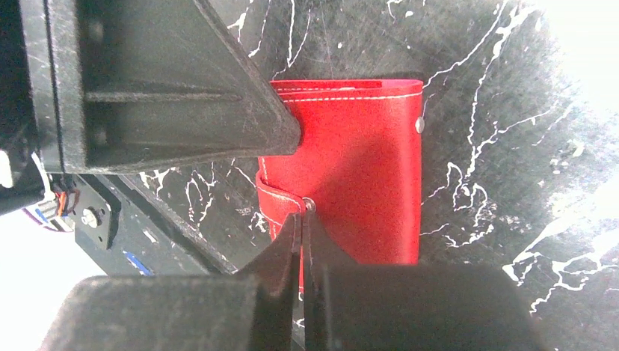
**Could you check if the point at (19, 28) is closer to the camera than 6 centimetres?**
No.

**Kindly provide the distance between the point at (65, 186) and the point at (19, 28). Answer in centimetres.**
Approximately 28.5 centimetres.

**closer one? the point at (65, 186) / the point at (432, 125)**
The point at (432, 125).

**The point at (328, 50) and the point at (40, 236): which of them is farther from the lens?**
The point at (40, 236).

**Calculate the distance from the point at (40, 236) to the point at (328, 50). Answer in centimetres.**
Approximately 45.3 centimetres.

